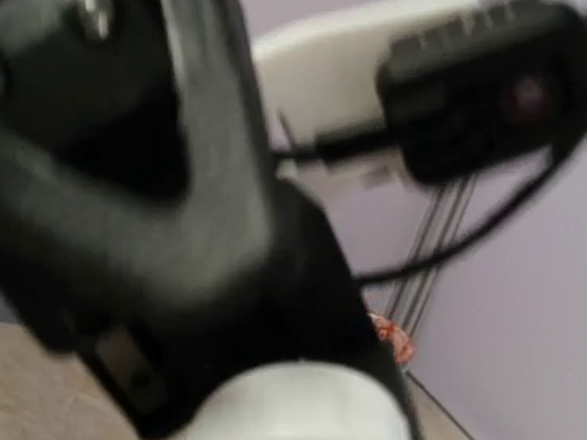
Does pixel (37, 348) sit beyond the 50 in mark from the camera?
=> nope
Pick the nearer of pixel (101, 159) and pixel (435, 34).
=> pixel (101, 159)
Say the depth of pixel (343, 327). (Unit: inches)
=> 7.8 in
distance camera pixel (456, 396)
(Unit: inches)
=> 36.2 in
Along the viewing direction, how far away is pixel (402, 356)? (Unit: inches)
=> 31.5 in
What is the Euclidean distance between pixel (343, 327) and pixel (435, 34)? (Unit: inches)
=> 2.9 in
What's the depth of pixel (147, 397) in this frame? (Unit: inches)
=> 7.9 in
